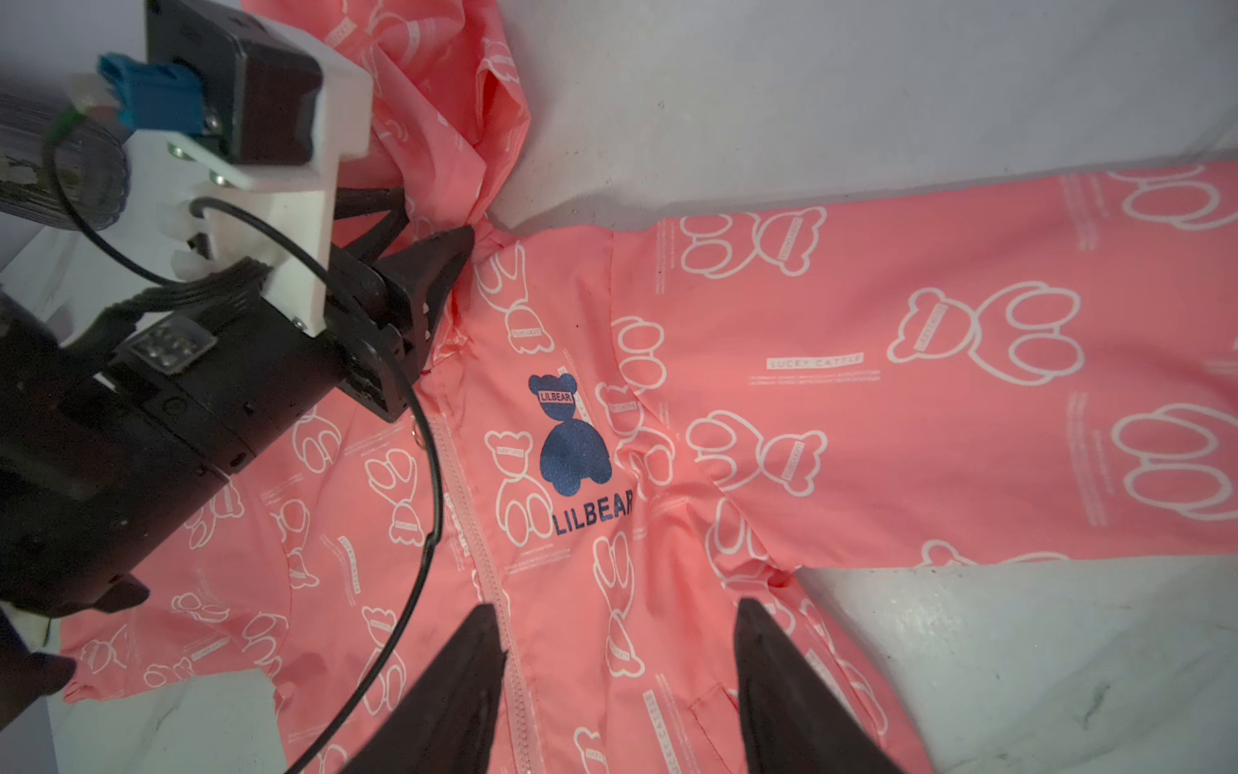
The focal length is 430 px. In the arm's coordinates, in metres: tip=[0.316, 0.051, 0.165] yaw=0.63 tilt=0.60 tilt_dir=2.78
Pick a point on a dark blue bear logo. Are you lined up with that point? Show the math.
Dark blue bear logo: at (574, 453)
Spot straight below the gripper: (709, 495)
Gap right in the image ≈ -0.076 m
Gap up in the image ≈ 0.017 m
Image right, in the arm's axes = (cos(yaw), sin(yaw)) = (cos(0.63), sin(0.63)) = (0.808, 0.589)
Image up, in the arm's axes = (-sin(yaw), cos(yaw)) = (-0.589, 0.808)
Move = gap right × image right + gap up × image up = -0.076 × (0.808, 0.589) + 0.017 × (-0.589, 0.808) = (-0.071, -0.031) m
Target = tip + move = (0.316, 0.051) + (-0.071, -0.031) = (0.245, 0.020) m
Length of the move = √((-0.071)² + (-0.031)²) = 0.077 m
Lined up (within 0.02 m)? 0.077 ≥ 0.02, so no
